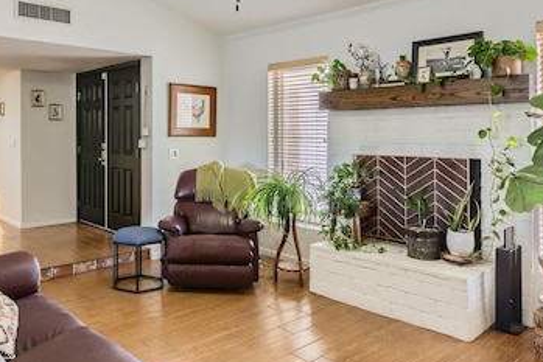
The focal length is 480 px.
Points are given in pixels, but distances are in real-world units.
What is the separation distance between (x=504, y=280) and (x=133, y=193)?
11.5 feet

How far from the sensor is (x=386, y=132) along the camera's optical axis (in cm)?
411

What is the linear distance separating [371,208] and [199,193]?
1470mm

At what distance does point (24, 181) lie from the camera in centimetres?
555

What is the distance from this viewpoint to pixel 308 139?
15.7 ft

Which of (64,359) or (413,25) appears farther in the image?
(413,25)

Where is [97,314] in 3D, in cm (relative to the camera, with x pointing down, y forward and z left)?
(96, 335, 126)

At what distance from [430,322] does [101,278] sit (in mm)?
2643

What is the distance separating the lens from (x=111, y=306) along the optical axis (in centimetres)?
351

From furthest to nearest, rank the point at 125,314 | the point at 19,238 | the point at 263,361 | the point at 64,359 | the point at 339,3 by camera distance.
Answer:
the point at 19,238, the point at 339,3, the point at 125,314, the point at 263,361, the point at 64,359

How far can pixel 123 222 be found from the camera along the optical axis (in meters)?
5.33

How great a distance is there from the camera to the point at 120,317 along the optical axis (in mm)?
3318

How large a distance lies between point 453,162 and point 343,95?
100 cm

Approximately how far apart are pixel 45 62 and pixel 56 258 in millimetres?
2163

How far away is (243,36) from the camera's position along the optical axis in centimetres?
512

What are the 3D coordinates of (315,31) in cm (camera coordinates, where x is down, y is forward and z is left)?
(-144, 458, -39)

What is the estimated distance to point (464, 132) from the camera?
375 cm

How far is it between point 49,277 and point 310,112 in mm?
2890

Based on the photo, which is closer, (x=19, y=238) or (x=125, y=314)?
(x=125, y=314)

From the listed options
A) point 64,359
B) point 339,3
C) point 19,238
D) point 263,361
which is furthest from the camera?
point 19,238

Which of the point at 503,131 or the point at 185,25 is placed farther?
the point at 185,25

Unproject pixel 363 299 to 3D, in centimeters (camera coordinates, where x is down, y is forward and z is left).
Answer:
(86, 376, -64)

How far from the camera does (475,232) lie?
377 centimetres
